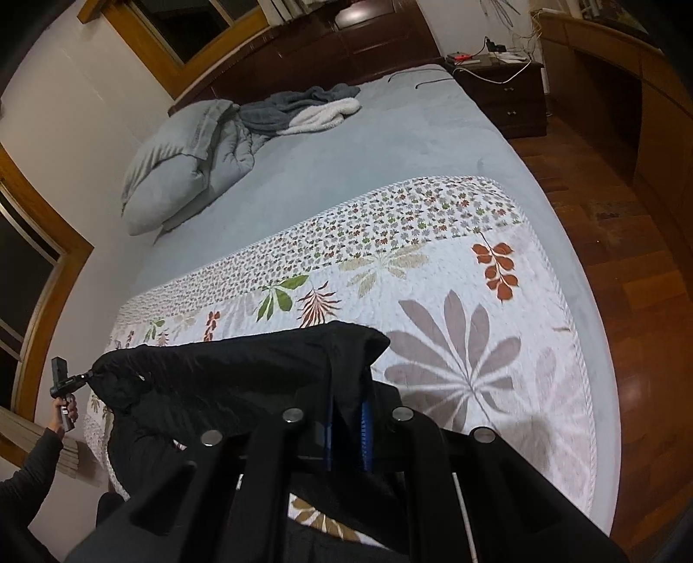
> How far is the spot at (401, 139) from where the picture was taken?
around 599 millimetres
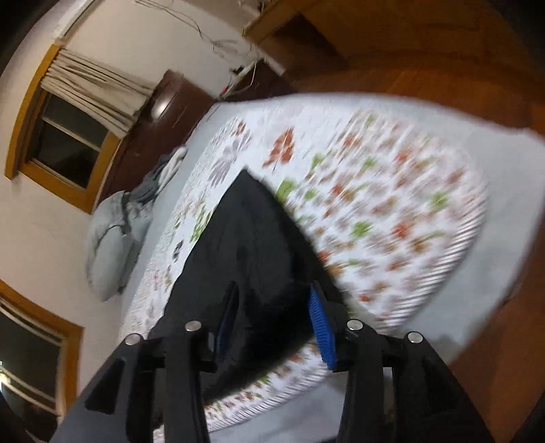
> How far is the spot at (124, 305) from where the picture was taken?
around 1112 millimetres
